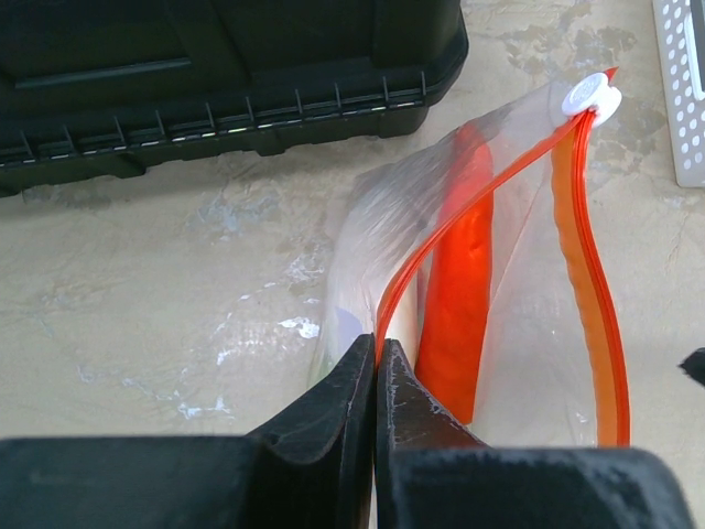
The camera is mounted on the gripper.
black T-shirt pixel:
not found
the spot at (451,66) range from camera:
30.4 centimeters
measured depth of the spot at (172,105):
30.1 centimeters
white slider pixel:
(590,97)
